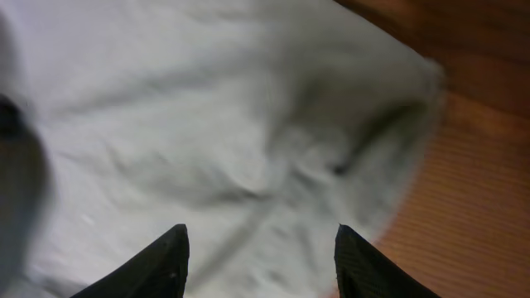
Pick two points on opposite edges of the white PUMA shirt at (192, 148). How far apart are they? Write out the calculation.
True span ≈ 27.7 cm
Edges: (45, 148), (421, 148)
Span in the image = 421 − 45 = 376 px
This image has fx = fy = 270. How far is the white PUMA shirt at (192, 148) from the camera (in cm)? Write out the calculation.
Depth = focal length × true span / span in the image = 270 × 27.7 / 376 = 19.9 cm
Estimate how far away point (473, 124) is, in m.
0.174
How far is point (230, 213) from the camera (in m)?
0.198
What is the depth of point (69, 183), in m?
0.208
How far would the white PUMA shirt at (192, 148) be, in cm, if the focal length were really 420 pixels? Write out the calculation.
Depth = focal length × true span / span in the image = 420 × 27.7 / 376 = 30.9 cm
